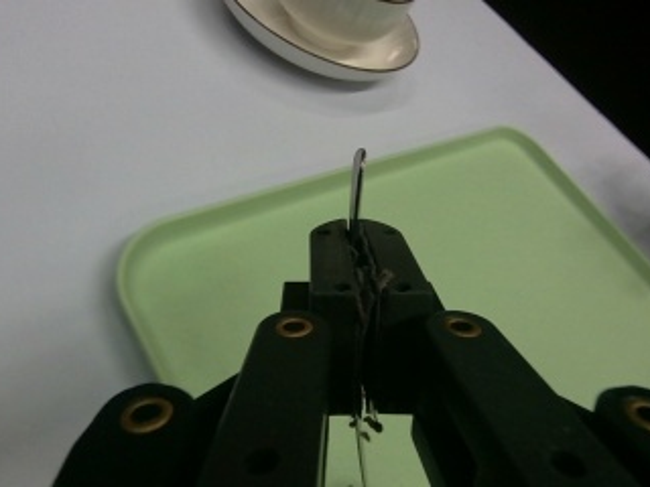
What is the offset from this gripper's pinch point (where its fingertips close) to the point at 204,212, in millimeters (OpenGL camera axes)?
(-67, 24, -108)

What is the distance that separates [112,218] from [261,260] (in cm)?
7.7

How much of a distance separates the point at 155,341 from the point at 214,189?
0.318ft

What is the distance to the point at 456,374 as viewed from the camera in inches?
2.51

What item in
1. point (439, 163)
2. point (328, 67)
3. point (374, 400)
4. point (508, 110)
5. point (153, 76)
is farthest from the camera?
point (508, 110)

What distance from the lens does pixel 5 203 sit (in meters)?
0.198

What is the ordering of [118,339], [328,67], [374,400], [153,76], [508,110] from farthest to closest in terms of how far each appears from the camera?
[508,110] > [328,67] > [153,76] > [118,339] > [374,400]

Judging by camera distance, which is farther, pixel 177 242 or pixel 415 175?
pixel 415 175

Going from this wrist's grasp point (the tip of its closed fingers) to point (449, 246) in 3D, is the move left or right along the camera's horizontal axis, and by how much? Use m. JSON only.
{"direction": "right", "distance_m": 0.079}

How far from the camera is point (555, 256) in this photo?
34.7 centimetres

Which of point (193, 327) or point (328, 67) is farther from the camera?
point (328, 67)

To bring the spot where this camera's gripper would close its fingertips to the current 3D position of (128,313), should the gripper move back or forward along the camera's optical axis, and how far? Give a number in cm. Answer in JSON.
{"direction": "forward", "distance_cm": 7.0}

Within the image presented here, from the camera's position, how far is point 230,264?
0.226 metres

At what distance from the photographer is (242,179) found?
0.864 ft

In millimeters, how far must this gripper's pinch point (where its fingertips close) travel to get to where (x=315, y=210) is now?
159

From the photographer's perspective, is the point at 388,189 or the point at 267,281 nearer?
the point at 267,281

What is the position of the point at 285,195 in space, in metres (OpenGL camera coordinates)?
(-0.023, 0.028, -0.257)

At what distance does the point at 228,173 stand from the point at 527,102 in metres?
0.374

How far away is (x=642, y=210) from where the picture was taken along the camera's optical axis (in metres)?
0.455

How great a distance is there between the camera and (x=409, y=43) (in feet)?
1.250

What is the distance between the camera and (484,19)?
574 millimetres

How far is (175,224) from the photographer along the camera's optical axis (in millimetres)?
214

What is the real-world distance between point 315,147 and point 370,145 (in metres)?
0.049

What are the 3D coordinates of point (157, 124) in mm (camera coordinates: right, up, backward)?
(-100, 71, -260)

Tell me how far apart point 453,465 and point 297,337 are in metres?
0.030

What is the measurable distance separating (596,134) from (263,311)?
477mm

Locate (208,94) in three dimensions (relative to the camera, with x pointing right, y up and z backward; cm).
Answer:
(-7.8, 10.0, -29.2)
